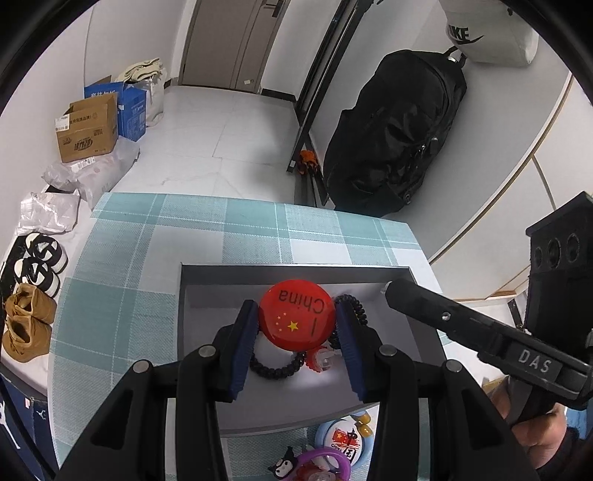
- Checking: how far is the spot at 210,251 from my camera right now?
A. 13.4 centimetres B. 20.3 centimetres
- B
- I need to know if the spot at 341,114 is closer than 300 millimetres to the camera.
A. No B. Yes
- A
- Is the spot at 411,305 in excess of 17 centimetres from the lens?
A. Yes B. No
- B
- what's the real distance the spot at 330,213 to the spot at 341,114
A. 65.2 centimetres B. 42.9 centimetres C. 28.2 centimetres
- B
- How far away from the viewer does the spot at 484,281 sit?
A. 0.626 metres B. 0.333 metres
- A
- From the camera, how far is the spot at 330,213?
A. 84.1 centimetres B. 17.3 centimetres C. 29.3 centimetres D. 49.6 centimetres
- C
